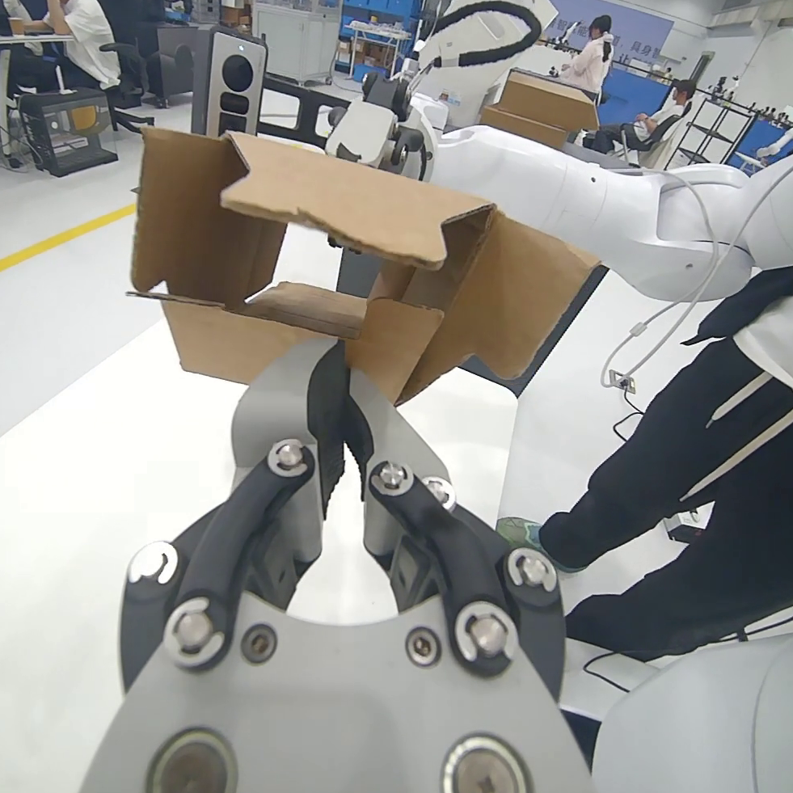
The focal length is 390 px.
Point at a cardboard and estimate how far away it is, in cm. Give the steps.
Pixel: (538, 128)
Opposite edges: (481, 113), (565, 141)
Apparent size = sqrt((565 - 481)^2 + (141 - 113)^2) = 89 px
True size: about 21.4 cm
Distance from the camera = focal length * true size / apparent size = 390 * 21.4 / 89 = 93.8 cm
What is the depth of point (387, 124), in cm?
16.5
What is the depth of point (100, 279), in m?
1.740
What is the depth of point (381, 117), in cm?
16.8
